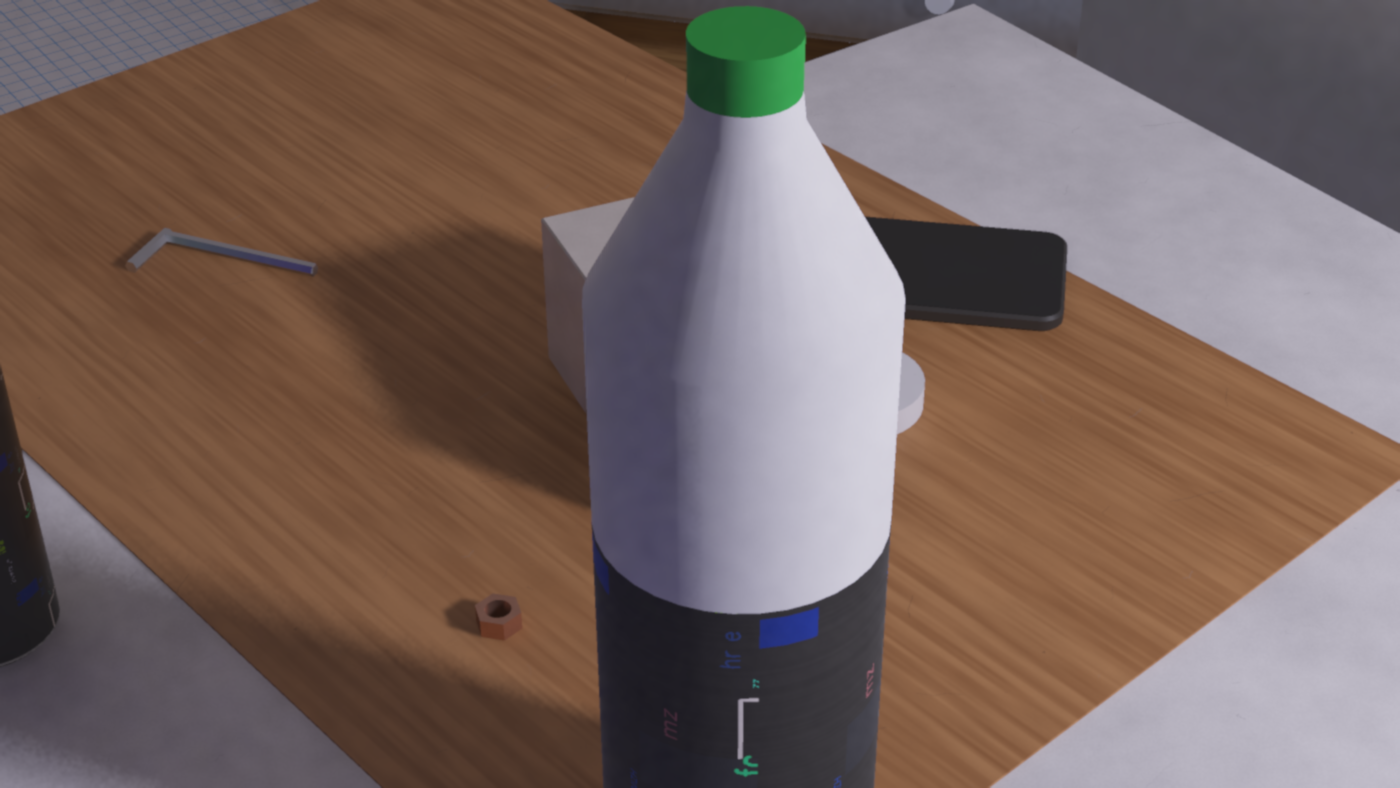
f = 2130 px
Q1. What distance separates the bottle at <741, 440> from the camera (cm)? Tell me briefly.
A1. Close to 55.5 cm.

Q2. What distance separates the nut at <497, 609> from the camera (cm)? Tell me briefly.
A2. Close to 81.7 cm.

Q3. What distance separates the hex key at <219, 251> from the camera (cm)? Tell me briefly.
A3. Close to 102.4 cm.

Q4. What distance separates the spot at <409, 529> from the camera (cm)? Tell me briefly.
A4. Close to 86.2 cm.

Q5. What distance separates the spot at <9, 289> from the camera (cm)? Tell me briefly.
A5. Close to 100.5 cm.

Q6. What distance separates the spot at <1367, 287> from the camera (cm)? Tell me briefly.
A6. Close to 100.4 cm.

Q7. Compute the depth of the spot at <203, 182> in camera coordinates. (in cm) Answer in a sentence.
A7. The camera is 108.3 cm from the spot at <203, 182>.

